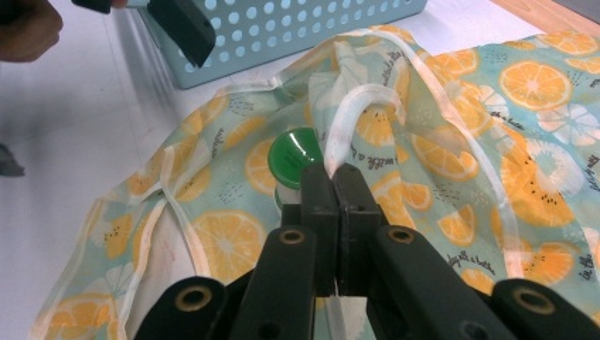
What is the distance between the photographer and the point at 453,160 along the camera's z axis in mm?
162

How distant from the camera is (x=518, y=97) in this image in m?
0.250

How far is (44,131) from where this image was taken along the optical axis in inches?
9.91

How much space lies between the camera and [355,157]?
0.136m

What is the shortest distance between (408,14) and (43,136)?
0.355 m

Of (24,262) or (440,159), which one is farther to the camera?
(24,262)

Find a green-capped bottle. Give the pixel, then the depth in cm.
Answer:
(296, 157), 15.7 cm

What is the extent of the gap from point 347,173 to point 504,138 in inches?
4.13

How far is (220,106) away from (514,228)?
0.180 meters

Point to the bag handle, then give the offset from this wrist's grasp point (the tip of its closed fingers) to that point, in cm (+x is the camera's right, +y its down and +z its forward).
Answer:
[354,114], offset (1.3, -2.8, 0.9)

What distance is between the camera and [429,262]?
0.204 ft

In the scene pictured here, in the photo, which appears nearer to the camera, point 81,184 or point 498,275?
point 498,275

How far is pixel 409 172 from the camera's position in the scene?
177mm

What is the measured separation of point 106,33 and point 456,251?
38.0 cm

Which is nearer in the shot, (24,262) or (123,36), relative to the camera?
(24,262)

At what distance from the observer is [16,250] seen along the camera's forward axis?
0.196 meters

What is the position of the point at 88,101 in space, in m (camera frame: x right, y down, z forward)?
(-0.186, -0.060, 0.269)

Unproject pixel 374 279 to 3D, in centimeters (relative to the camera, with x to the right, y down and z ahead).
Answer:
(1.8, 2.7, 7.5)

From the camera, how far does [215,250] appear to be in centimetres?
18.7

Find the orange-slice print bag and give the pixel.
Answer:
[495, 126]
